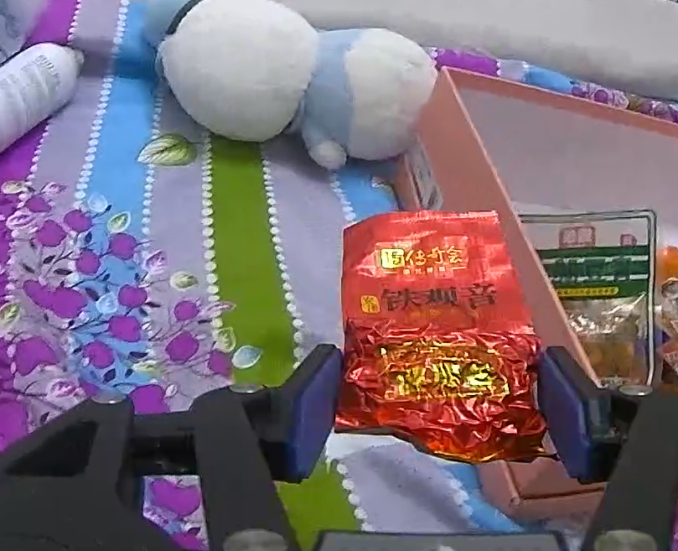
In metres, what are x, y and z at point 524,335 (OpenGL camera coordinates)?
(0.047, -0.016, -0.155)

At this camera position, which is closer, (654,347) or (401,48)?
(654,347)

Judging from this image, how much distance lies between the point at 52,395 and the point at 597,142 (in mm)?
473

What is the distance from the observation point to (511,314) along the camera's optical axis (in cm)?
16.1

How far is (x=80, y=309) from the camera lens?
0.367 meters

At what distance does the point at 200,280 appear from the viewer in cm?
41.1

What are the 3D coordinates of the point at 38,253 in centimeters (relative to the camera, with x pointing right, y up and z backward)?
(-20.0, 1.0, -38.2)

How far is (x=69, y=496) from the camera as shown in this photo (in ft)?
0.230

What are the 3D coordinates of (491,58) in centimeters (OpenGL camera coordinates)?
(16.5, 23.9, -64.9)

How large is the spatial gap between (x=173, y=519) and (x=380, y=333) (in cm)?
17.9

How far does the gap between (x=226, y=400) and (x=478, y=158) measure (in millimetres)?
315

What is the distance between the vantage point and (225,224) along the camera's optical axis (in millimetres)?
445

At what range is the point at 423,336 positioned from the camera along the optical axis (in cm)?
15.9

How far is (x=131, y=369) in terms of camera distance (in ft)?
1.136

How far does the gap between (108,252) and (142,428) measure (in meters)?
0.334

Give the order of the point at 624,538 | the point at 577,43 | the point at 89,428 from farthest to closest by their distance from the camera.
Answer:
1. the point at 577,43
2. the point at 89,428
3. the point at 624,538

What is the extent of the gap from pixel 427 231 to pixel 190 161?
330 millimetres

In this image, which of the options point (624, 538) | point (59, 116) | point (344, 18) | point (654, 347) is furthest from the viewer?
point (344, 18)

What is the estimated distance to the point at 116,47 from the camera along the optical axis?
0.513 meters

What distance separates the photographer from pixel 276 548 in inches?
2.56

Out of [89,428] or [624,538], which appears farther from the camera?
[89,428]

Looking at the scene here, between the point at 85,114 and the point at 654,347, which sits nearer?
the point at 654,347

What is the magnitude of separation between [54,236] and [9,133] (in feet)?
0.329
